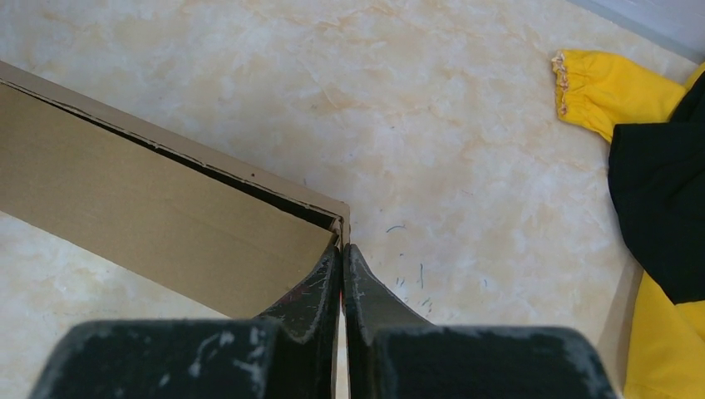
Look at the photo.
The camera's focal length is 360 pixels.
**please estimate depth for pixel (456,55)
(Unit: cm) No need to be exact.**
Looks like 41cm.

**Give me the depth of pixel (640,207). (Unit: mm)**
367mm or so.

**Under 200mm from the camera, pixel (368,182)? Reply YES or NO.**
NO

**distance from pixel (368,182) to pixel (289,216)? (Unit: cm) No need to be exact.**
Close to 20cm.

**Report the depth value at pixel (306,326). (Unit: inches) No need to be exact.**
I'd say 3in.

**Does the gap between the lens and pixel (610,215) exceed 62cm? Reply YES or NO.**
NO

